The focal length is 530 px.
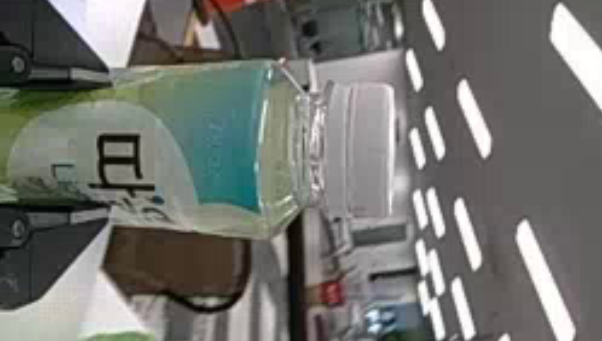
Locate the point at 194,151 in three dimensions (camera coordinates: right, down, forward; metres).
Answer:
(-0.024, -0.005, 0.121)

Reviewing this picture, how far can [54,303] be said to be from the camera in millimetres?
451

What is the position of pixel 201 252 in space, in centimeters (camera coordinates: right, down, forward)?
(-30.3, 25.2, 163.6)

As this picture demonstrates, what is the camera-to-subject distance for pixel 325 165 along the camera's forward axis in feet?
0.41

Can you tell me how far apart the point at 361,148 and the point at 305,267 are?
1.30 m

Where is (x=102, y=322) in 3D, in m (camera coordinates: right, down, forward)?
(-0.236, 0.182, 0.640)

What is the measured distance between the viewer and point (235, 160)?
0.385 feet

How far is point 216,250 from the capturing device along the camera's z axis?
1.65m

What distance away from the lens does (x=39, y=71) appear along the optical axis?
12.7cm

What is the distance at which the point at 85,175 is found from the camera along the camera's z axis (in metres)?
0.13

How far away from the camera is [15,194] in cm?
14.4

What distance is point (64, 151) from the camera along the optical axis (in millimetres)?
135

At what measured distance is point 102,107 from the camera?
133 millimetres
